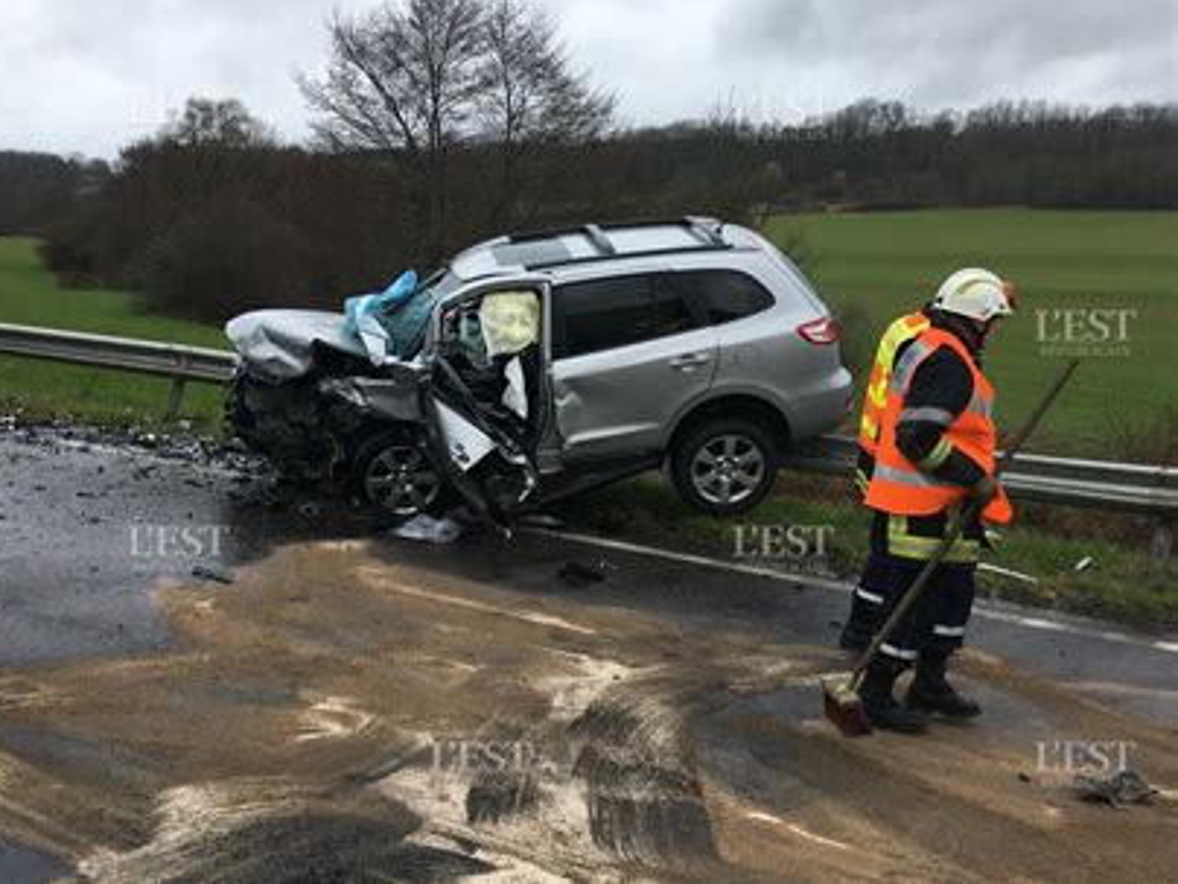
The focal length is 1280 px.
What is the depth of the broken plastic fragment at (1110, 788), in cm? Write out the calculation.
Endpoints: (1075, 796), (1155, 788)
True size ≈ 29.6 cm
Size in the image = √((1155 - 1075)² + (796 - 788)²) = 80 px
Depth = focal length × true size / size in the image = 1280 × 29.6 / 80 = 473.6 cm
